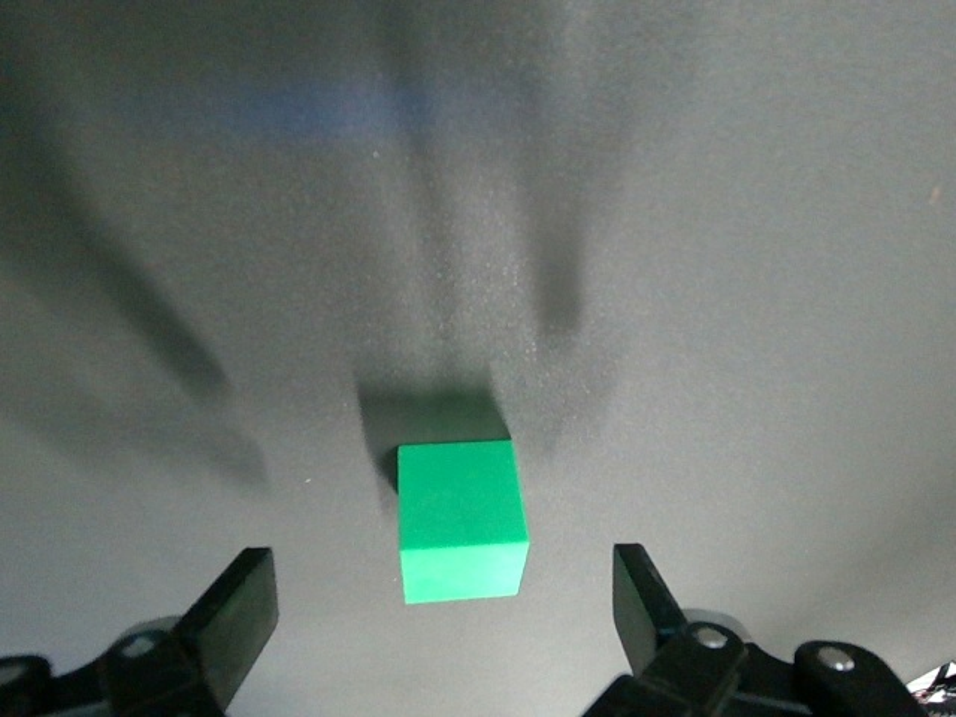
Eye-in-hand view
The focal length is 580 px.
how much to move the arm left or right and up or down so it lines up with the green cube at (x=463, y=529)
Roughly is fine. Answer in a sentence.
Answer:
The alignment correction needed for the green cube at (x=463, y=529) in the gripper's own frame is 5 millimetres right and 18 millimetres up.
